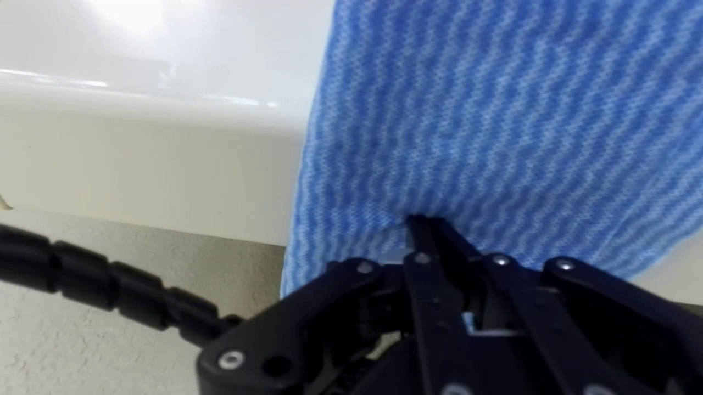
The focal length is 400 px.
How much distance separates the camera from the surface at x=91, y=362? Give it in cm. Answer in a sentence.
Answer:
It's 30.0 centimeters away.
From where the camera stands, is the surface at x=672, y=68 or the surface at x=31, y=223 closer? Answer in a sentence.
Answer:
The surface at x=672, y=68 sits closer.
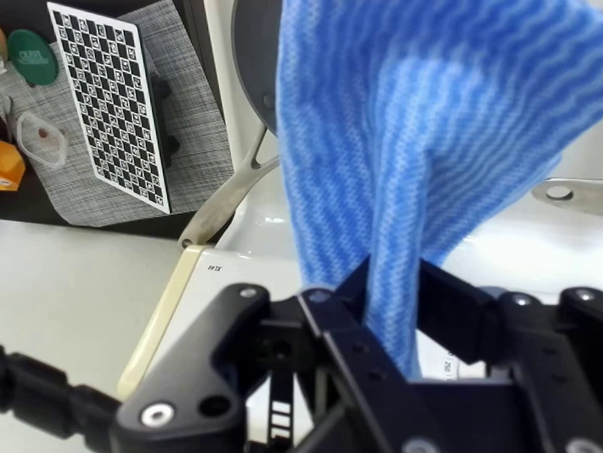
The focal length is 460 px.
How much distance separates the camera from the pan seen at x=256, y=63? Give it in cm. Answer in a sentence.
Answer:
It's 40.5 centimeters away.
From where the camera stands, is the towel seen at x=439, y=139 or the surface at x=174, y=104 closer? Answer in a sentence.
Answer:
The towel seen at x=439, y=139 sits closer.
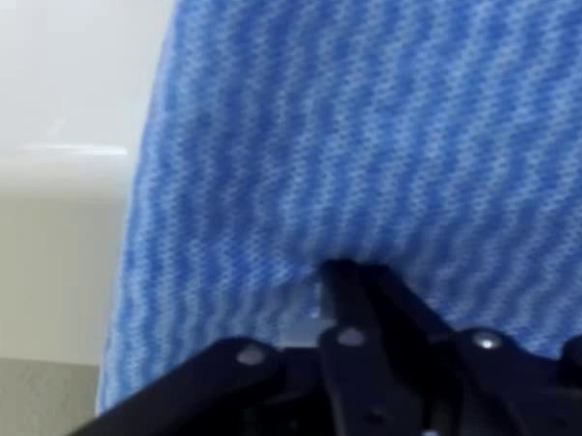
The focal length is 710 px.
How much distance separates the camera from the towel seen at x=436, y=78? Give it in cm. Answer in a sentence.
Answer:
It's 14.7 centimeters away.
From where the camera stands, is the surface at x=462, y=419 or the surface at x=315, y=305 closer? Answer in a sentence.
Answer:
The surface at x=462, y=419 sits closer.
